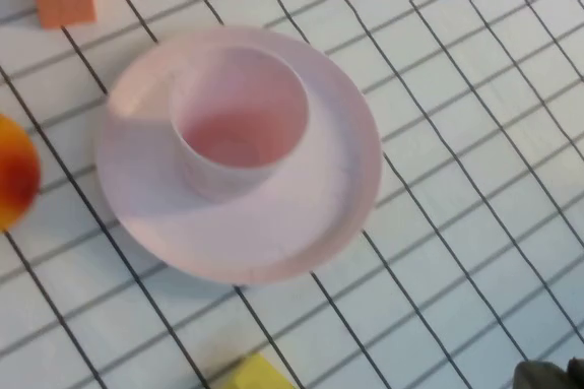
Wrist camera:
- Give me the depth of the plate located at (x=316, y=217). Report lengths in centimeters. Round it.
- About 42 cm
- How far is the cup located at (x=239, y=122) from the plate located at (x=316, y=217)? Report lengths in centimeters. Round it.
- About 8 cm
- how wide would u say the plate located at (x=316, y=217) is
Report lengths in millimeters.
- About 183 mm
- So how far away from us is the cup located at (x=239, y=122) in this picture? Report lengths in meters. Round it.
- About 0.40 m
